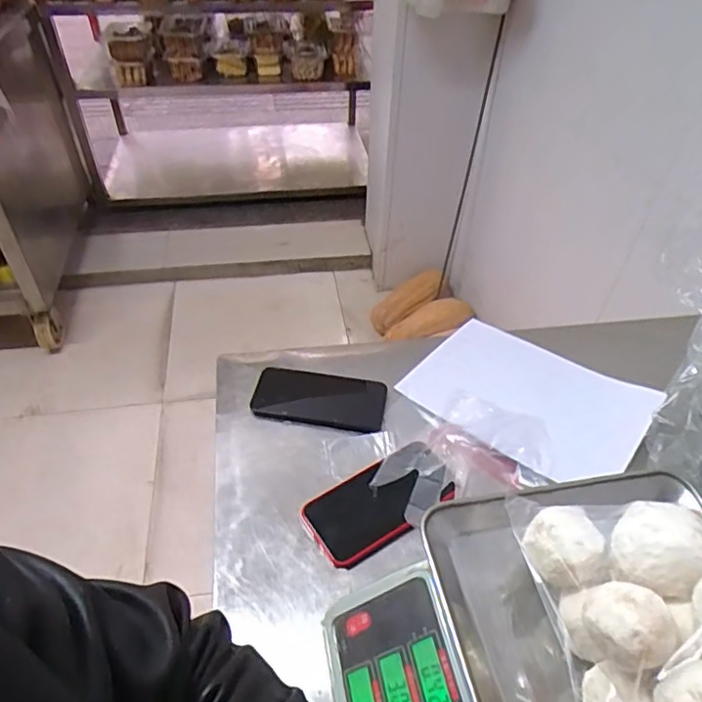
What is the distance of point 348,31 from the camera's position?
218.2 centimetres

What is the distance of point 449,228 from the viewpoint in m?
1.898

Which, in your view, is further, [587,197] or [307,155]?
[307,155]

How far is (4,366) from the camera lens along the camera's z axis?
69.38 inches

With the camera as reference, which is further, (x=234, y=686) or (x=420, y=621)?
(x=420, y=621)

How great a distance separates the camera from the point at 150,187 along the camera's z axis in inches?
89.87

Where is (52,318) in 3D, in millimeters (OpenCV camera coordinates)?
(-921, -101, 1723)

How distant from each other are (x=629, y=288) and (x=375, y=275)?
1.097m

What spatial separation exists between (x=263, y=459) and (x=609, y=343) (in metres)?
0.550

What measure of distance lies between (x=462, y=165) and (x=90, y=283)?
1312 mm

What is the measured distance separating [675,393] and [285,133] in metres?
2.383

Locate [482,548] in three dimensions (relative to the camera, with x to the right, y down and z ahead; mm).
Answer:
(102, 153, 432)

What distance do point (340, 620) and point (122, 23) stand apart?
2.345m

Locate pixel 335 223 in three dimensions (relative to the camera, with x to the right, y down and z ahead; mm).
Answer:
(-63, -533, 2335)

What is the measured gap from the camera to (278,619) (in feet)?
1.638

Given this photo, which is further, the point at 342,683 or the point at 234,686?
the point at 342,683

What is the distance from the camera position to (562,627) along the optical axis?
14.65 inches

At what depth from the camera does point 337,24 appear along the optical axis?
227.5 centimetres

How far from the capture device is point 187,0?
2005mm

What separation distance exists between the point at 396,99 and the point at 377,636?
1.722 m

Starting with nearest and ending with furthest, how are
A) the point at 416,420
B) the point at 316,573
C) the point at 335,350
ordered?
1. the point at 316,573
2. the point at 416,420
3. the point at 335,350

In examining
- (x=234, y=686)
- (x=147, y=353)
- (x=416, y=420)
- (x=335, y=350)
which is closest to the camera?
(x=234, y=686)

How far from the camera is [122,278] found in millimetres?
1951
